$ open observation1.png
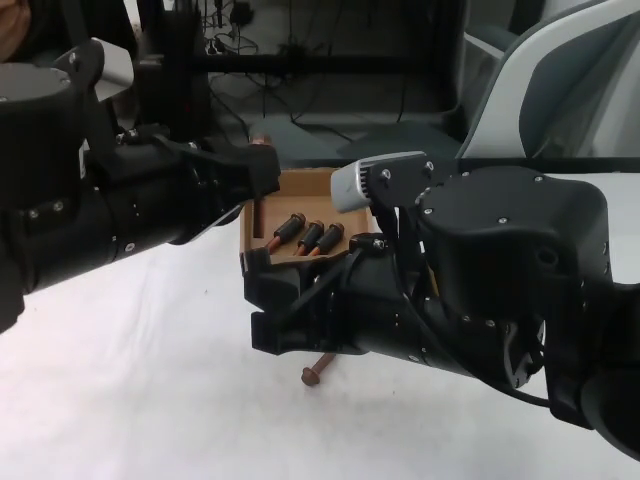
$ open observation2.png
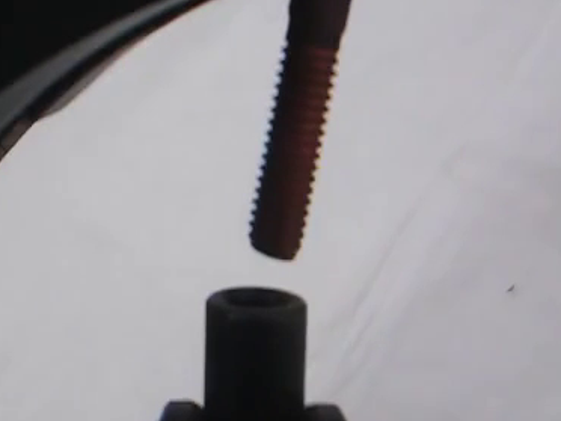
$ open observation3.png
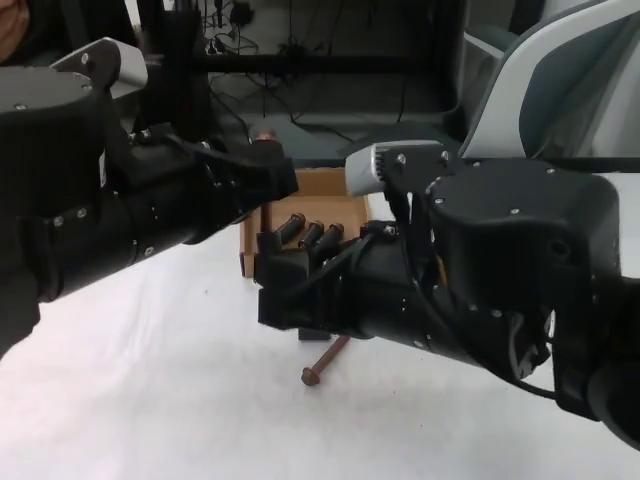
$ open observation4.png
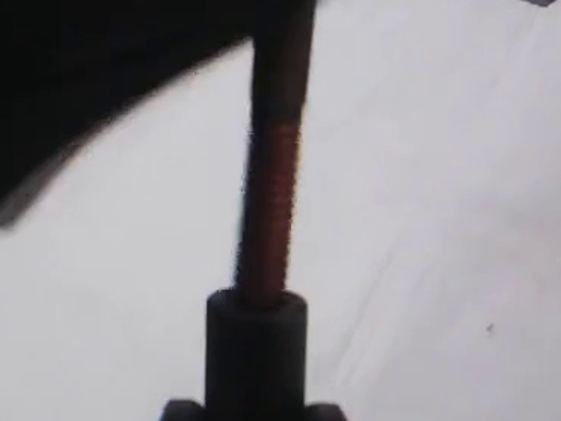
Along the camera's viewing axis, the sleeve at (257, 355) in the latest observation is 11 centimeters out.
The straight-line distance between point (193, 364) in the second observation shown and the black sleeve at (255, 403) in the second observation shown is 29 centimeters.
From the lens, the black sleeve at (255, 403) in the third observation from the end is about 11 centimeters away.
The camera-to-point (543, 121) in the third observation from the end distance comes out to 41 centimeters.
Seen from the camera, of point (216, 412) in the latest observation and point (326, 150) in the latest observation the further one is point (326, 150) in the latest observation.
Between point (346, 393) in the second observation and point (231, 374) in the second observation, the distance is 25 centimeters.
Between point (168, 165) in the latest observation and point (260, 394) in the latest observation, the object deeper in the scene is point (168, 165) in the latest observation.
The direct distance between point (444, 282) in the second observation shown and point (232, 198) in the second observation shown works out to 15 centimeters.
